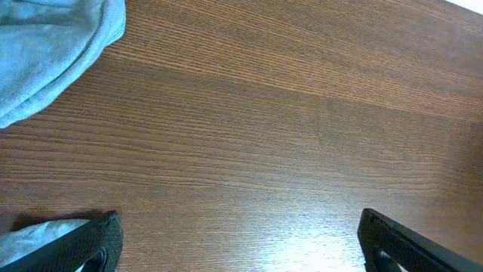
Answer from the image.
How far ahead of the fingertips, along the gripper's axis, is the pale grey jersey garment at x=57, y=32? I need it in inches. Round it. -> 5
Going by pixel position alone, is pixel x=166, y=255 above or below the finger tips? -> Below
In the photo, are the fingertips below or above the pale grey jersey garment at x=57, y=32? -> Below
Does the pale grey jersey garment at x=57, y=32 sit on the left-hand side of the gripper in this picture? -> Yes
